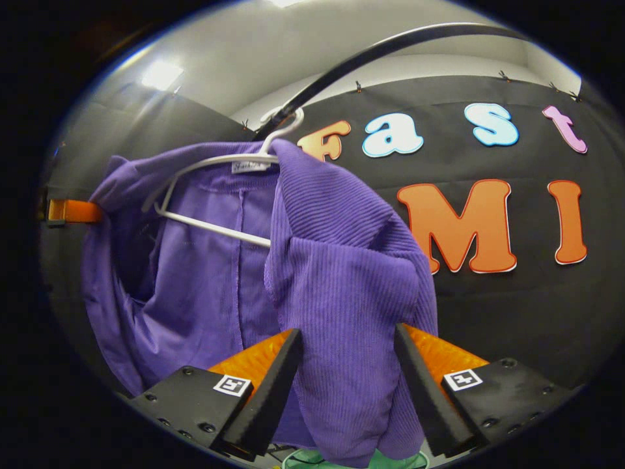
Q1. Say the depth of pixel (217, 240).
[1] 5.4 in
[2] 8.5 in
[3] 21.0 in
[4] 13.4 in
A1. [2]

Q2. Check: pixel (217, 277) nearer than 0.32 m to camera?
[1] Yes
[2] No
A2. [1]

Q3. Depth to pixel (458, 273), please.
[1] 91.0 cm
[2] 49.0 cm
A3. [2]

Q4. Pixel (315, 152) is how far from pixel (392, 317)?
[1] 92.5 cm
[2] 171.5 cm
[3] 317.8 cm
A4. [1]

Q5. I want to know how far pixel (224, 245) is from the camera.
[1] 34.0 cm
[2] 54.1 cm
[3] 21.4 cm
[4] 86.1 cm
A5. [3]

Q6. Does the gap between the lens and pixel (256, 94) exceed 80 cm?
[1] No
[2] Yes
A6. [2]

